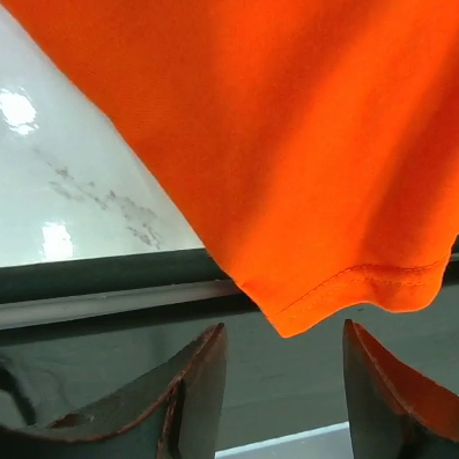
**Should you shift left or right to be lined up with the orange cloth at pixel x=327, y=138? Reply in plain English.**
I'd say right.

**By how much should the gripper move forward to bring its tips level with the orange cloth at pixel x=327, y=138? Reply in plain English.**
39 mm forward.

